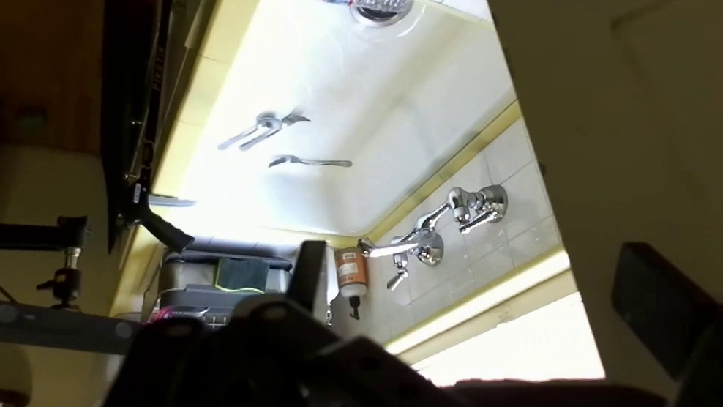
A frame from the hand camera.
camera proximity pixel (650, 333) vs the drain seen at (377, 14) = Pixel (650, 333).
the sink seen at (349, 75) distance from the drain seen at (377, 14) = 0.140 meters.
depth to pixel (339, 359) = 0.093 meters.
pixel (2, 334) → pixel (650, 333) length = 0.656 meters.
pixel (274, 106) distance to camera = 0.993 meters.
